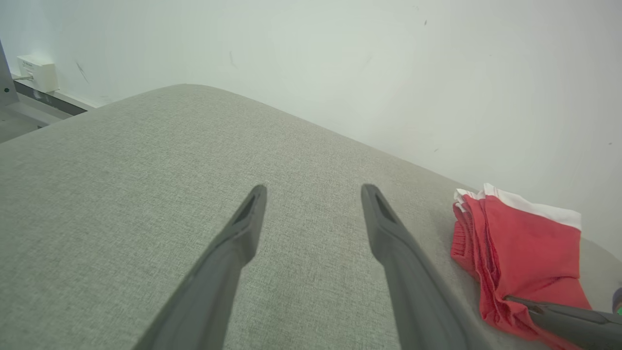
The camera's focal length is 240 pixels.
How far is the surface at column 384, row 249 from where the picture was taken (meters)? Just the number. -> 0.080
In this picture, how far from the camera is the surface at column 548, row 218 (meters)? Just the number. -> 0.270
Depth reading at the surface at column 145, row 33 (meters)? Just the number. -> 0.598
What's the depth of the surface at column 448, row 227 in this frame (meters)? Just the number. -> 0.305
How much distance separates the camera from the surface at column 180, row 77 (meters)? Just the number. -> 0.645
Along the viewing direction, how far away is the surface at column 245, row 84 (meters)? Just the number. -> 0.628
